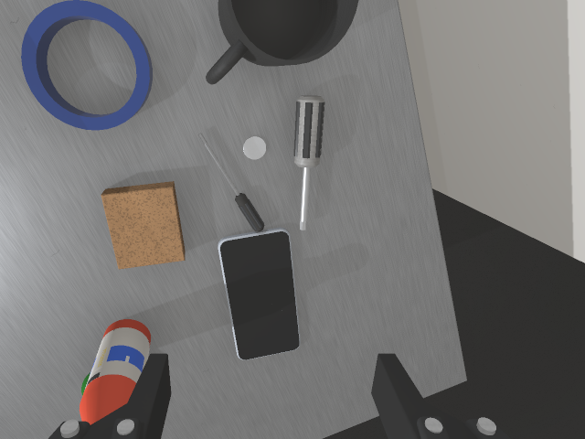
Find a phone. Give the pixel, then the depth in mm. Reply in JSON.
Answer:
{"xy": [260, 292], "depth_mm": 423}

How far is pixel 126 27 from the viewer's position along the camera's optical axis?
0.952ft

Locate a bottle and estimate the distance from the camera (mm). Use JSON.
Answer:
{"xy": [115, 369], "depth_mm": 337}

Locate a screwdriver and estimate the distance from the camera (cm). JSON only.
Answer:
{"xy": [239, 197], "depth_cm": 37.5}

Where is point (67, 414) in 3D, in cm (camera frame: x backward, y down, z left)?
(-43.1, 23.1, 26.7)

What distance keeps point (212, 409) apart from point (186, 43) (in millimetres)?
421

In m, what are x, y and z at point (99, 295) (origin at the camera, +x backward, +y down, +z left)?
(-0.388, 0.081, 0.205)

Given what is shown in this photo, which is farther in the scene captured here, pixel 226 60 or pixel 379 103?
pixel 379 103

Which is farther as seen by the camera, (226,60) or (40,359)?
(40,359)

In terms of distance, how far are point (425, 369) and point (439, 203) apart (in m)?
0.761

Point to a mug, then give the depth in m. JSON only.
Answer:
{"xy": [280, 31], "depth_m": 0.338}

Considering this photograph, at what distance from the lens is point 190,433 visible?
484mm

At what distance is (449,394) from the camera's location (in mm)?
1524

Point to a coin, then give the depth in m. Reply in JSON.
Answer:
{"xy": [254, 147], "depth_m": 0.370}

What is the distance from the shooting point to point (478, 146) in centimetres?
86.0

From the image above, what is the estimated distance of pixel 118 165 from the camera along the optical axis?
34.7 centimetres

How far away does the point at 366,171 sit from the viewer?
16.13 inches

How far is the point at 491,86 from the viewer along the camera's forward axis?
0.753 meters

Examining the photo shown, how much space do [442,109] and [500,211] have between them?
26.5cm

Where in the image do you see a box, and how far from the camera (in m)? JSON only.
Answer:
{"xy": [144, 224], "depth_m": 0.352}

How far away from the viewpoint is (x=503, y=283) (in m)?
1.378

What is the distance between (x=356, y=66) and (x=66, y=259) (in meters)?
0.341
